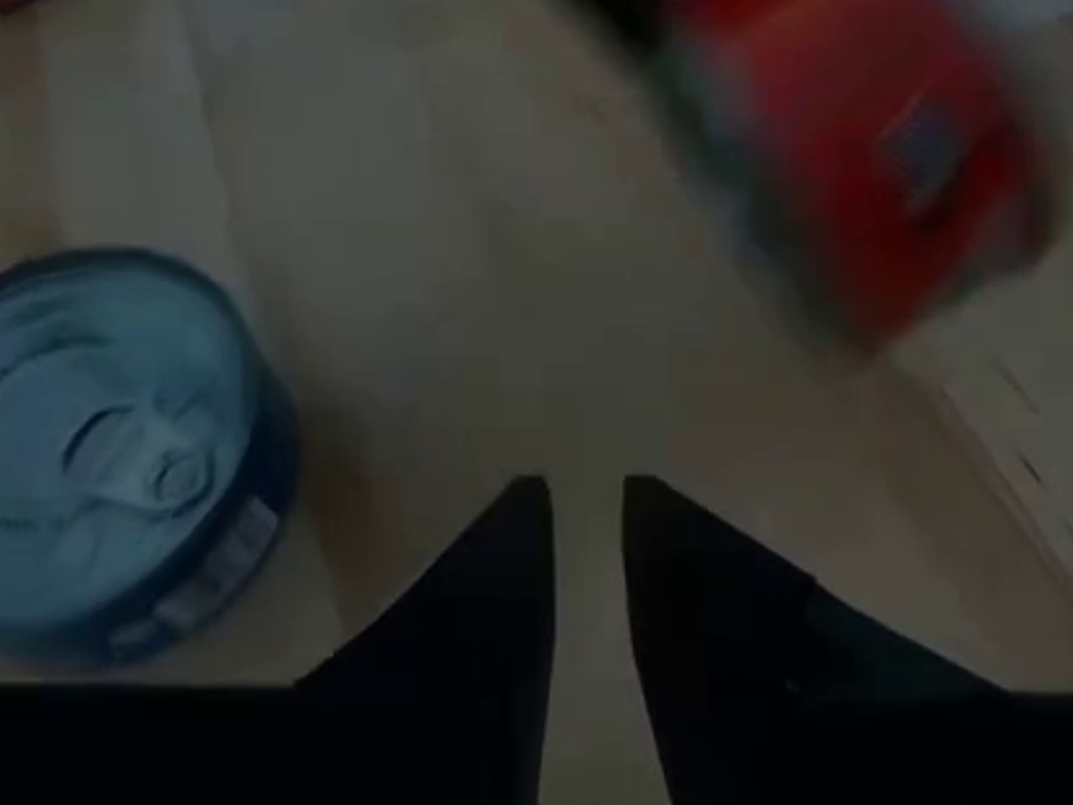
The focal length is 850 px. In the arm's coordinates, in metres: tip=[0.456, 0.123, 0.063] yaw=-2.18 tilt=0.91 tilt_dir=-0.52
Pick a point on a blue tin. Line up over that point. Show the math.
Blue tin: pixel (55, 444)
Going straight down, the gripper lands at: (597, 630)
Offset right in the image ≈ -0.104 m
Offset up in the image ≈ 0.030 m
Image right, in the arm's axes = (cos(yaw), sin(yaw)) = (cos(-2.18), sin(-2.18)) = (-0.572, -0.820)
Image up, in the arm's axes = (-sin(yaw), cos(yaw)) = (0.820, -0.572)
Move = offset right * image right + offset up * image up = -0.104 * (-0.572, -0.820) + 0.030 * (0.820, -0.572) = (0.084, 0.068) m
Target = tip + move = (0.456, 0.123) + (0.084, 0.068) = (0.540, 0.191) m
Length of the move = sqrt(0.084^2 + 0.068^2) = 0.108 m
Lined up to begin with (within 0.02 m)? 0.108 >= 0.02, so no
